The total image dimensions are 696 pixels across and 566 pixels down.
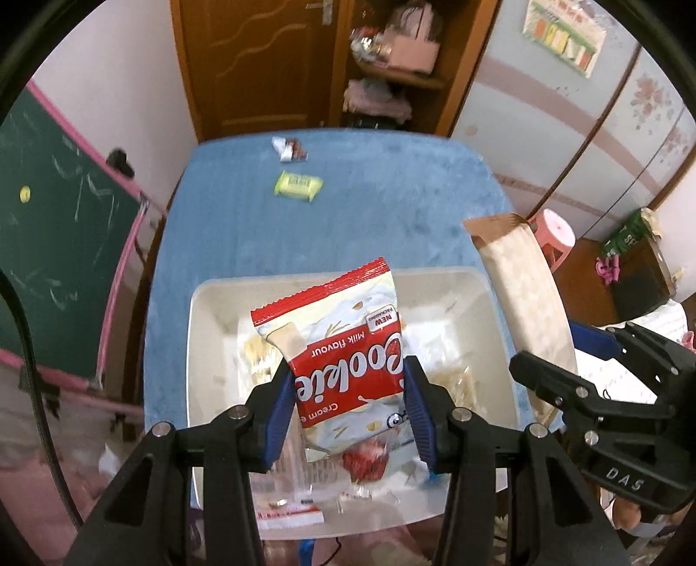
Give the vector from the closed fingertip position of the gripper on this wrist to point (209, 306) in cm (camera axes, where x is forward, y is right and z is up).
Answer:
(12.8, -14.4, 2.4)

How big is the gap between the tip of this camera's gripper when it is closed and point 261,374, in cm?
17.0

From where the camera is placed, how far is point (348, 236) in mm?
386

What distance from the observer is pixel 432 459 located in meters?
0.064

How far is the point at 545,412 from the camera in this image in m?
0.113

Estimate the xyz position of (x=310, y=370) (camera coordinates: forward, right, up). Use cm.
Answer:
(10.4, -1.4, -3.0)

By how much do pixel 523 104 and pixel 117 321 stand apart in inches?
70.40

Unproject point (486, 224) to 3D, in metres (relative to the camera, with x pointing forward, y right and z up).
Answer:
(0.128, 0.077, 0.039)

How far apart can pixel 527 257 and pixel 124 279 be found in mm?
1204

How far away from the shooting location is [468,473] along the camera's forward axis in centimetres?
5.0

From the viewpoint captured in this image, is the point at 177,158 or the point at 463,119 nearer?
the point at 463,119

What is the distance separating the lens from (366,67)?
0.704m

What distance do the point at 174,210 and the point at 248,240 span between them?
6.81 inches

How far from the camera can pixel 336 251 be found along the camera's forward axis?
0.373 m

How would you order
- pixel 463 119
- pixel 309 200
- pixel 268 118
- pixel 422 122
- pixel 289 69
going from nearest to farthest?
1. pixel 309 200
2. pixel 463 119
3. pixel 422 122
4. pixel 289 69
5. pixel 268 118

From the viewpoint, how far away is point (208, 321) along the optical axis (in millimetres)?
259

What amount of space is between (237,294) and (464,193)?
0.446m

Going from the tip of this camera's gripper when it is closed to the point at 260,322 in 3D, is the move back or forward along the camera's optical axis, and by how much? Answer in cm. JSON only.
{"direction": "back", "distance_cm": 2.2}

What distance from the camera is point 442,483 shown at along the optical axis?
0.242 meters

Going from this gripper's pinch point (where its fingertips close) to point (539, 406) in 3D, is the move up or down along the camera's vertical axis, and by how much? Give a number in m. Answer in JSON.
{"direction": "down", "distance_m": 0.030}

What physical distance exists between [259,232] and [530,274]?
35.0 cm

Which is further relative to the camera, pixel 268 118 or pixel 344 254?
pixel 268 118

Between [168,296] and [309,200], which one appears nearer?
[168,296]

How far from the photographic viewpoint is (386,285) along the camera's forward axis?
12.2cm

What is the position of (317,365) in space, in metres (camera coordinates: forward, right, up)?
(0.105, -0.011, -0.028)

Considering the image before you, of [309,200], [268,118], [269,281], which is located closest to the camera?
[269,281]

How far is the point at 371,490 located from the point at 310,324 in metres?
0.251
